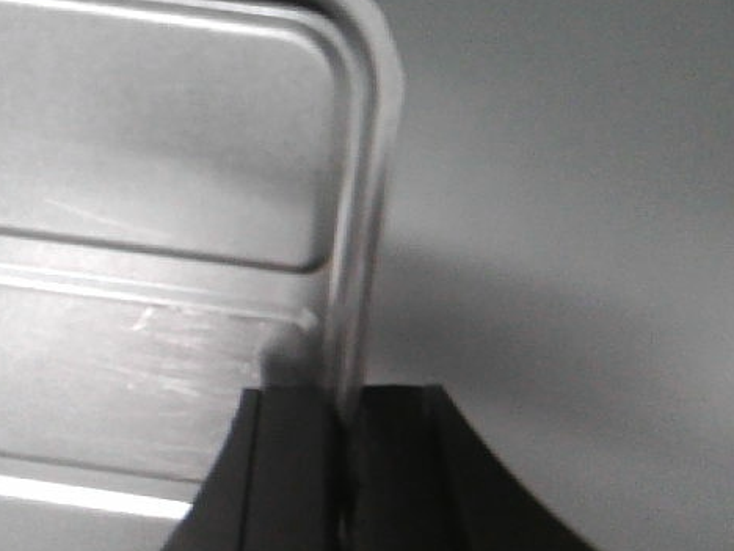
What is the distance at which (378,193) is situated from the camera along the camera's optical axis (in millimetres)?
117

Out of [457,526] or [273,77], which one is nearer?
[457,526]

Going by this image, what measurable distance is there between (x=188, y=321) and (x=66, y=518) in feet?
0.150

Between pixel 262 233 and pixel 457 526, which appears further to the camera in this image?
pixel 262 233

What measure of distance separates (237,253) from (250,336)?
0.015m

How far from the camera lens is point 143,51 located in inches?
4.47

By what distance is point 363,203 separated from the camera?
117 mm

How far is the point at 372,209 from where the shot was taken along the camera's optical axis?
11.8cm

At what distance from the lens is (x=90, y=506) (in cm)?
14.2

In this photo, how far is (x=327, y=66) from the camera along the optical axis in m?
0.113

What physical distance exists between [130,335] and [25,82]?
4.5cm

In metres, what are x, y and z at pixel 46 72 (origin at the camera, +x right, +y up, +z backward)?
(-0.049, 0.031, -0.116)

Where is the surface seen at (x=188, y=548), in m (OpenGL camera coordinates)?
(-0.018, -0.027, -0.079)

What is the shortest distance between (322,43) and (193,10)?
1.9cm

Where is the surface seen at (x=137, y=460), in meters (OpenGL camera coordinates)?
(-0.041, -0.033, -0.140)

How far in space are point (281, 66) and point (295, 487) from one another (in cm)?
6.0

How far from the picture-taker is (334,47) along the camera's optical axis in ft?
0.366

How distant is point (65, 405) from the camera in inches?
5.47

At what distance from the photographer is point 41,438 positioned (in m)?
0.141

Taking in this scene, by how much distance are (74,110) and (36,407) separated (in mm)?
55
